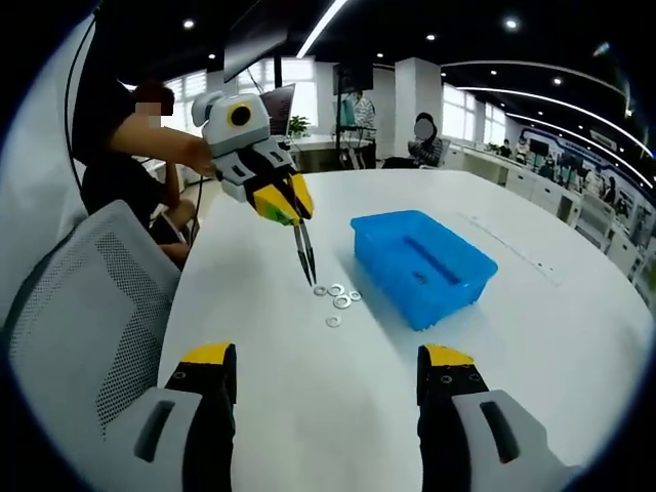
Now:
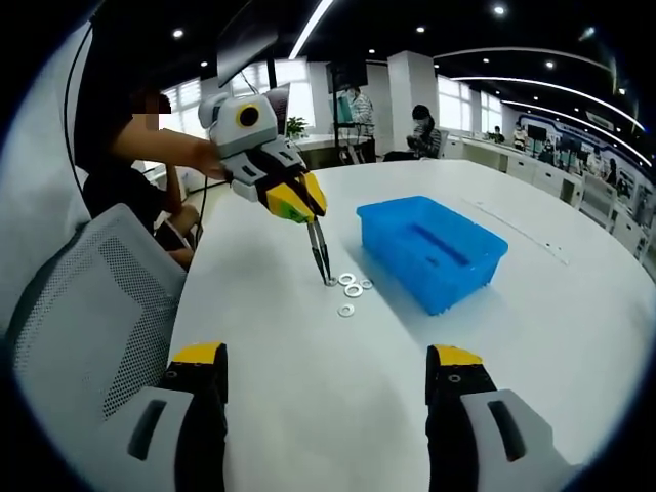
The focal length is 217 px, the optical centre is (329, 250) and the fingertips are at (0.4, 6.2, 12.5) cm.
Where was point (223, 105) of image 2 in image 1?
[215, 104]
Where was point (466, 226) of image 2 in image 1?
[459, 244]
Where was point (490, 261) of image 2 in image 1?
[478, 282]
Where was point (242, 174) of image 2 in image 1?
[231, 174]
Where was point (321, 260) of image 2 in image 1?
[307, 264]
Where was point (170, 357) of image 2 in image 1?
[173, 356]
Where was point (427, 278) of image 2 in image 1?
[414, 294]
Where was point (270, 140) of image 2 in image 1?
[261, 140]
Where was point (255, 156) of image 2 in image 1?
[246, 155]
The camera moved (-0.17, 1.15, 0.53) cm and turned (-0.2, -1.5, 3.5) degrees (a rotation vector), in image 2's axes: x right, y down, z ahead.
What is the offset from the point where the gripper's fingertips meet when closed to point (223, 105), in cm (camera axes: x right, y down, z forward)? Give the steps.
Same point in image 1: (215, 104)
Lens distortion: too large to triangulate
Estimated depth ≈ 16.8 cm
Right of the camera ≈ -10.9 cm
Down from the camera ≈ -15.1 cm
Offset = (right, down, depth) - fingertips = (-10.9, -15.1, 16.8) - (0.4, 6.2, 12.5) = (-11.3, -21.3, 4.3) cm
Between the fingers? no
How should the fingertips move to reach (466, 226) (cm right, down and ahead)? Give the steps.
Same point in image 1: (459, 244)
Lens distortion: too large to triangulate
Estimated depth ≈ 23.6 cm
Right of the camera ≈ 17.7 cm
Down from the camera ≈ -3.1 cm
Offset = (right, down, depth) - fingertips = (17.7, -3.1, 23.6) - (0.4, 6.2, 12.5) = (17.3, -9.3, 11.1) cm
Between the fingers? no
